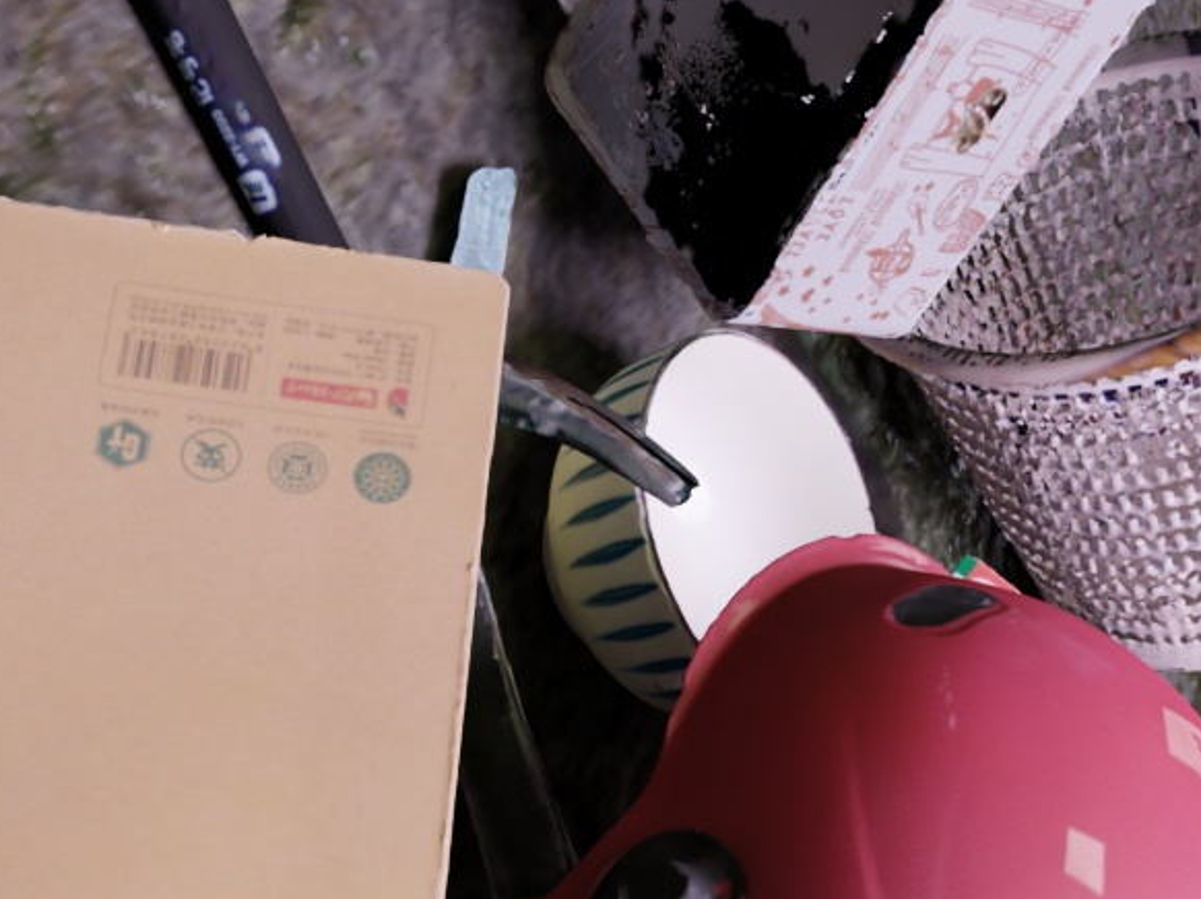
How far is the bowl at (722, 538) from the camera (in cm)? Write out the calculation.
Edges: (559, 611), (817, 385)
Physical size ≈ 10.3 cm
Size in pixels = √((817 − 559)² + (611 − 385)²) = 343 px
Focal length ≈ 1890 px
Distance = focal length × physical size ÷ size in pixels = 1890 × 10.3 ÷ 343 = 56.8 cm
